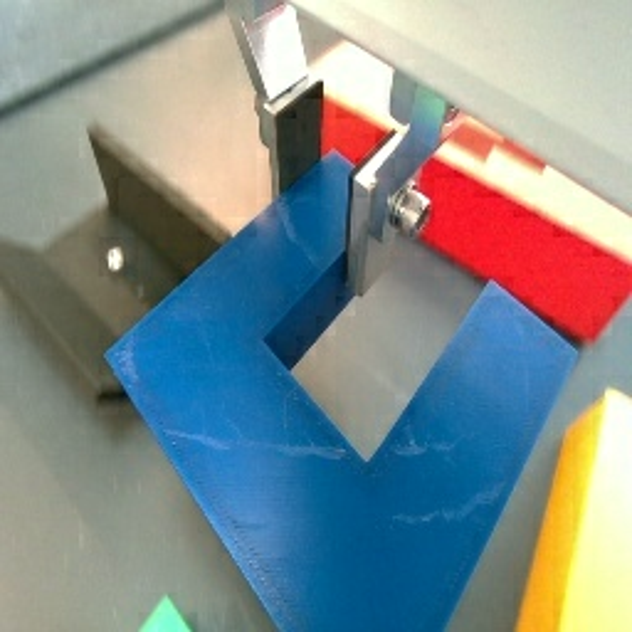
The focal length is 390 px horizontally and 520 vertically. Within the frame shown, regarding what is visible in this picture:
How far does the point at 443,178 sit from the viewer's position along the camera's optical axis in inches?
9.66

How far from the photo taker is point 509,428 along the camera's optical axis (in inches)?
4.37

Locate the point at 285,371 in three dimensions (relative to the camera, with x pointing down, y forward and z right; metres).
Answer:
(0.013, 0.117, -0.007)

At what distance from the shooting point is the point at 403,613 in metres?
0.090

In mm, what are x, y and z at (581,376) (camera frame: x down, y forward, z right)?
(28, 230, 164)

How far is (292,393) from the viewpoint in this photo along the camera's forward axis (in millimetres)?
113

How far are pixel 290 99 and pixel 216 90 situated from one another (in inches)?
10.52

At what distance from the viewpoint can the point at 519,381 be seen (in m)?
0.118

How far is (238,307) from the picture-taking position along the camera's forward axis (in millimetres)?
127

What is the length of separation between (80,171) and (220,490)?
0.898ft

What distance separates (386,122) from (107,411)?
21.2 cm

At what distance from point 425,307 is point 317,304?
0.132m

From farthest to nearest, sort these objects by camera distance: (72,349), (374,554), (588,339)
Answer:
(588,339) → (72,349) → (374,554)

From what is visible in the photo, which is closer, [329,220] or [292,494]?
[292,494]

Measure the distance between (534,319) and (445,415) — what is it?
0.045 metres

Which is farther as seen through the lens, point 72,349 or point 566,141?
point 72,349

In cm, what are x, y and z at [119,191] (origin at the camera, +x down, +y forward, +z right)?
(-6.1, 24.8, -12.3)

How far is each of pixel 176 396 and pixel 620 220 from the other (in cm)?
24.6

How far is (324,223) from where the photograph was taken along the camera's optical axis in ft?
0.474

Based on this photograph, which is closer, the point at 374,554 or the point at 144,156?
the point at 374,554

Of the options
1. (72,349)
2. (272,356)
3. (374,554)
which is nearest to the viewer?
(374,554)

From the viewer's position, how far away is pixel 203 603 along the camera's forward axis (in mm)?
162

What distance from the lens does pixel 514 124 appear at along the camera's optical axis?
0.064 metres
